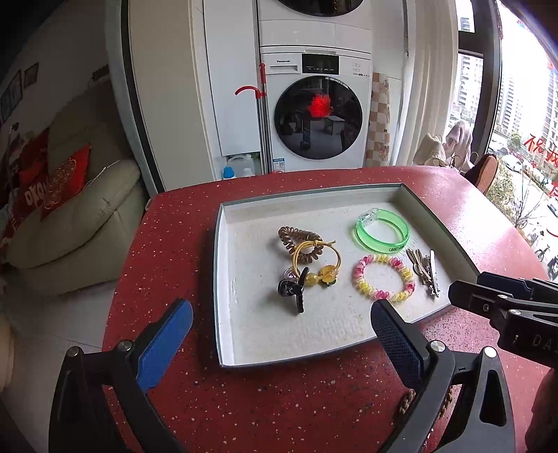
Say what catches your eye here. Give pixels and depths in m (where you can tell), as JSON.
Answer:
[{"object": "red speckled table", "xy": [279, 400], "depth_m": 0.144}, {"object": "yellow beaded band", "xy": [309, 249]}, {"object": "green bangle", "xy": [383, 229]}, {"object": "shallow white tray", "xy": [229, 278], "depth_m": 0.237}, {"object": "beige sofa", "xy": [70, 223]}, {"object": "washing machine", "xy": [318, 115], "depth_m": 1.017}]

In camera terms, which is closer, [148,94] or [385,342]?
[385,342]

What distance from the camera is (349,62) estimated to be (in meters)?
0.799

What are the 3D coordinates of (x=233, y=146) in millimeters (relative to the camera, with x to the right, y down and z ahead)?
(-272, -525, 1127)

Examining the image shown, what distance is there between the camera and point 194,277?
9.63 inches

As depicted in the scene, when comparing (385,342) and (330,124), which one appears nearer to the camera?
(385,342)

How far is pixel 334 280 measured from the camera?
0.219 metres

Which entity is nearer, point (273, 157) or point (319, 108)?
point (319, 108)

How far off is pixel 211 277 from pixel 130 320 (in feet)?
0.391

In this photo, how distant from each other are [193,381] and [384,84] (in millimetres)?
1493

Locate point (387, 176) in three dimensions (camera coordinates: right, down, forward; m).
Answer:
(0.224, -0.130, 0.401)

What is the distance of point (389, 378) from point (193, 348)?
0.189 metres

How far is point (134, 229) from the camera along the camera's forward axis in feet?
2.563

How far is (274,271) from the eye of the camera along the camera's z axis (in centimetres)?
24.0

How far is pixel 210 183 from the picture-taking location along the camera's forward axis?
1.313 feet

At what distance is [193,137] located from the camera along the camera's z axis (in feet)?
2.514

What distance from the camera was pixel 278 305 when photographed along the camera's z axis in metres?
0.210

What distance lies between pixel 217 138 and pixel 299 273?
1074mm
